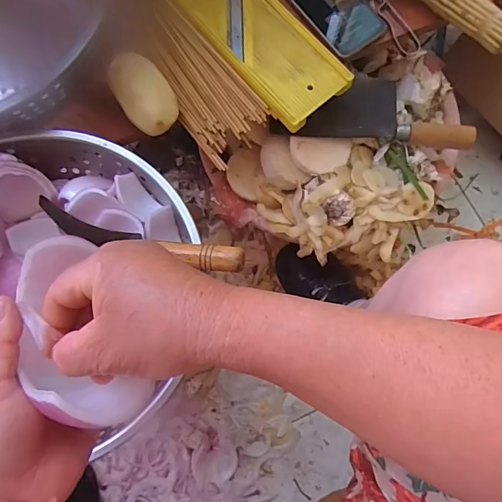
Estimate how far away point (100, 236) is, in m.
0.411
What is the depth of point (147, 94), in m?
0.480
